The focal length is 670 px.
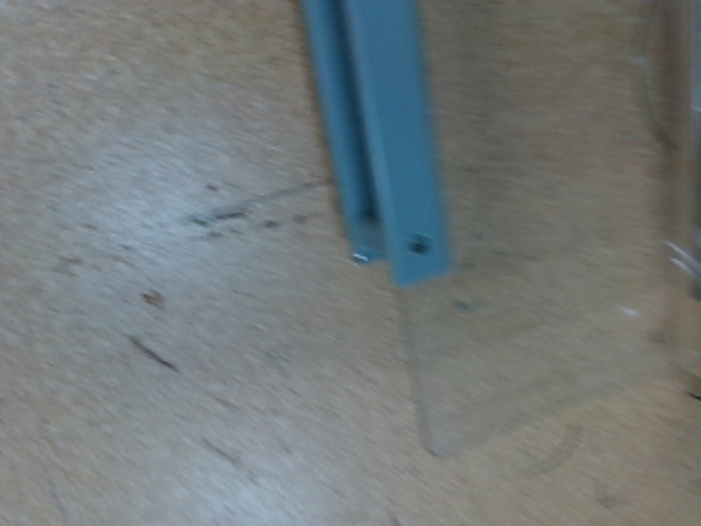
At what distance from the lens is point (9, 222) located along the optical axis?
0.260 m

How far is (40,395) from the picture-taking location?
0.927 ft

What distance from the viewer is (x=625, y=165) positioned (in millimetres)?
331

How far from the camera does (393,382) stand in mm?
331

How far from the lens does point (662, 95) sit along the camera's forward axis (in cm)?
32.4

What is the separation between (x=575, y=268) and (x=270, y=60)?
18.2 cm

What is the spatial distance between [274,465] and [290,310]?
8.0 cm

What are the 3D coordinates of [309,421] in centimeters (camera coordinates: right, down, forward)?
(-2.5, 7.8, 32.4)

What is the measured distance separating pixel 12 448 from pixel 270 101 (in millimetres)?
182

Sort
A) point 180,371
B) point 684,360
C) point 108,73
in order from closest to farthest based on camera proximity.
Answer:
1. point 108,73
2. point 180,371
3. point 684,360

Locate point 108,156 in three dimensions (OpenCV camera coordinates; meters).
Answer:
(-0.098, -0.040, 0.263)

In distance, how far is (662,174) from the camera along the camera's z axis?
338 millimetres

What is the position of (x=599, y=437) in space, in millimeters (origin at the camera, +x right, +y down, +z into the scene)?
(134, 100, 380)

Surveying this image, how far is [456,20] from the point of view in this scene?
28.5 cm

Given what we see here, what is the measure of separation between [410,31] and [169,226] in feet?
0.419

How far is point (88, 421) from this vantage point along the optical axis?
292 mm

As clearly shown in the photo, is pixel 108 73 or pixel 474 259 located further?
pixel 474 259

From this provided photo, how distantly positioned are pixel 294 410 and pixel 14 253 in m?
0.140

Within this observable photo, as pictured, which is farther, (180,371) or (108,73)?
(180,371)

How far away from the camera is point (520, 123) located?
0.308 metres

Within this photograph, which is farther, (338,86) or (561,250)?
(561,250)

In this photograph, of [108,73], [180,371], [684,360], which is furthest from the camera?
[684,360]

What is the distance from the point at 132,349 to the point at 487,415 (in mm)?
182
